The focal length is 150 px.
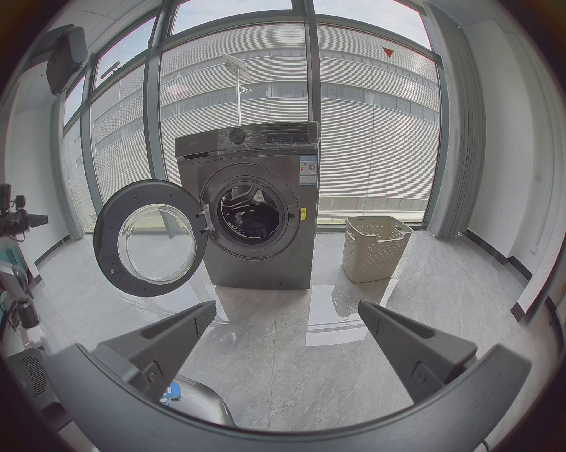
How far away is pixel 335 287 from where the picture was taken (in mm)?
850

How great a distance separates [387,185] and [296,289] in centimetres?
130.1

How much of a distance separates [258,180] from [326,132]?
88.7cm

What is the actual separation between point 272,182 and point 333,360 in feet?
2.518

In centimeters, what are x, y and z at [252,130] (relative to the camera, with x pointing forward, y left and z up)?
(49.1, 11.2, 34.5)

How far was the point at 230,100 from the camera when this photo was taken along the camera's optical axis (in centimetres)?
101.2

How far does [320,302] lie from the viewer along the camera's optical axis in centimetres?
76.2

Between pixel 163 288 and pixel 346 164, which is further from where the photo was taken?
pixel 346 164

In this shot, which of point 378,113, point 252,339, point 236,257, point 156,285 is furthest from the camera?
point 378,113

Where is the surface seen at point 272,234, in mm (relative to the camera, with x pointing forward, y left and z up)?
(702, 53, -42)

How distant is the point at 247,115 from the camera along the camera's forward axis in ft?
3.535

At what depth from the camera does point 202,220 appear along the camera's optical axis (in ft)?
1.997

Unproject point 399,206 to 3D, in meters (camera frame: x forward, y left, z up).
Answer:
(1.401, -1.251, 0.211)

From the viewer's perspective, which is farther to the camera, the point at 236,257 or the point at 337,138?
the point at 337,138

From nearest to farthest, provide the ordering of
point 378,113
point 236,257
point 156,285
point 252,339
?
point 156,285 → point 252,339 → point 236,257 → point 378,113

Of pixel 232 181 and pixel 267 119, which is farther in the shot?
pixel 267 119

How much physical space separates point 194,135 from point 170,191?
0.786ft

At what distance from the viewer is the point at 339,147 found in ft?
3.782

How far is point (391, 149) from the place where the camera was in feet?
3.712

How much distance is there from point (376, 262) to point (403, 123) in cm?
130.2

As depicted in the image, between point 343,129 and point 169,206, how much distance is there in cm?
130.2

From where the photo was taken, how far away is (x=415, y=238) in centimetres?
127.9

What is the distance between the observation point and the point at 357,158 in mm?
1188
